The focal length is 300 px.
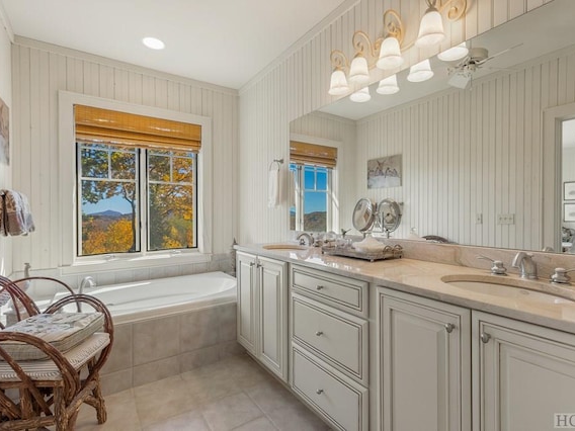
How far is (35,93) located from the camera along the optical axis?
2679 millimetres

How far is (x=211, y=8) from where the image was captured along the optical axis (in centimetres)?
215

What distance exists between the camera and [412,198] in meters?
1.75

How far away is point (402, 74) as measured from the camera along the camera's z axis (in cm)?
175

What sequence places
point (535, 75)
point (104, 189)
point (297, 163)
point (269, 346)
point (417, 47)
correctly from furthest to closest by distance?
point (104, 189) > point (297, 163) > point (269, 346) > point (417, 47) > point (535, 75)

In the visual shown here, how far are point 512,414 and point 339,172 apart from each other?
5.31 ft

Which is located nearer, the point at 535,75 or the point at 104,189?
the point at 535,75

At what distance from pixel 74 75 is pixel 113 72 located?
326 mm

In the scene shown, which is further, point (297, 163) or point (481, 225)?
point (297, 163)

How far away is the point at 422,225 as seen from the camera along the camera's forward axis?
1.70 m

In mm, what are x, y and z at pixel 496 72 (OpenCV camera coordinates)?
(964, -660, 1369)

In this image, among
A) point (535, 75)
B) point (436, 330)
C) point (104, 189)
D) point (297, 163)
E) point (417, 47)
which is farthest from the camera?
point (104, 189)

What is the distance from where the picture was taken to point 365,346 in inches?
52.7

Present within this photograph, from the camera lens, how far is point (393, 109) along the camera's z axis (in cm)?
184

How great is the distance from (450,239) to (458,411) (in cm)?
82

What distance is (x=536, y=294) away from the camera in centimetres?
111

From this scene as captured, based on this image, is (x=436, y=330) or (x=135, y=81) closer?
(x=436, y=330)

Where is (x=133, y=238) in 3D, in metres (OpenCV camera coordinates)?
(-1.61, 0.24, 3.22)

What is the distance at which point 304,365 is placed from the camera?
5.68ft

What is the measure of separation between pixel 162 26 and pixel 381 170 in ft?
6.59

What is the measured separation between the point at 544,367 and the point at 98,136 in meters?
3.47

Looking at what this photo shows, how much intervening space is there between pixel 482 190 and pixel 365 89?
0.99m

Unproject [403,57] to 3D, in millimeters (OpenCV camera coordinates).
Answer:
(671, -913, 1731)
